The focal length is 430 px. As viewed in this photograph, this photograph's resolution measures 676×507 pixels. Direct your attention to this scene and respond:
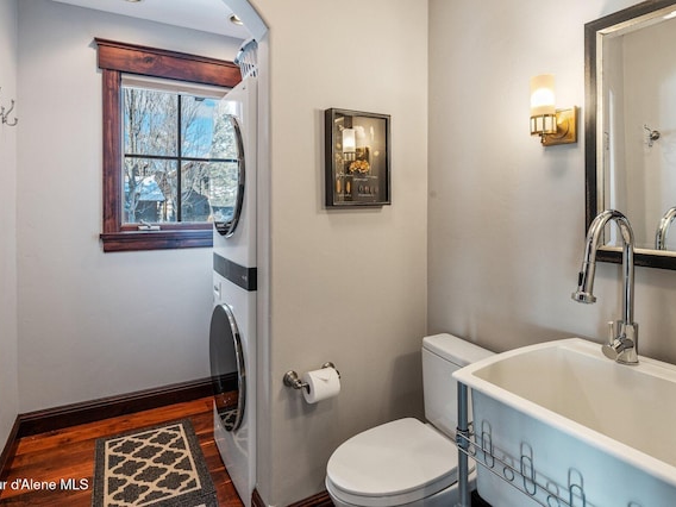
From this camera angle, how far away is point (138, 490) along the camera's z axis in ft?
6.67

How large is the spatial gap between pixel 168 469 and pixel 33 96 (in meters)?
2.19

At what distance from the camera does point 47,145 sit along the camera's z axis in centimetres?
253

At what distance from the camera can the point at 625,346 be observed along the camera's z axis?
113cm

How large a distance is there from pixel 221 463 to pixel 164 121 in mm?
2209

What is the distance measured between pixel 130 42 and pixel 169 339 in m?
1.93

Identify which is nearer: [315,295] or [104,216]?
[315,295]

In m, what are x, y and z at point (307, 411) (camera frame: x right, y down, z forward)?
(-0.12, 0.65, 1.77)

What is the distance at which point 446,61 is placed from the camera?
1.88m

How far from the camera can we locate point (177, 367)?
297cm

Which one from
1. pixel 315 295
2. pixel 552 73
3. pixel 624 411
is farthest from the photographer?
pixel 315 295

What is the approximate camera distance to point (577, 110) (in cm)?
139

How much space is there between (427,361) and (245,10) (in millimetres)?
1544

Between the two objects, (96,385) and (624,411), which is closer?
(624,411)

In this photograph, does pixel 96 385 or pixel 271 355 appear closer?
pixel 271 355

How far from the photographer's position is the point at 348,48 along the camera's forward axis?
1773 millimetres

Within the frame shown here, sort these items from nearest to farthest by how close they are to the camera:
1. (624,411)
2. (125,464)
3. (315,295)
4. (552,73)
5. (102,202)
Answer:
(624,411), (552,73), (315,295), (125,464), (102,202)

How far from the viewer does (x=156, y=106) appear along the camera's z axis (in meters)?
2.95

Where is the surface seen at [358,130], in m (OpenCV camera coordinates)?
(0.09, -0.51, 1.79)

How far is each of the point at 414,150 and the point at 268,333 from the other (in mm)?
1054

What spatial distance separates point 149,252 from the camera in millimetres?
2846

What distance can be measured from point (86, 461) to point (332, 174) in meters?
2.01

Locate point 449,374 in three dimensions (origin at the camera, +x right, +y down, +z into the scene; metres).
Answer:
(0.44, 0.48, 1.69)
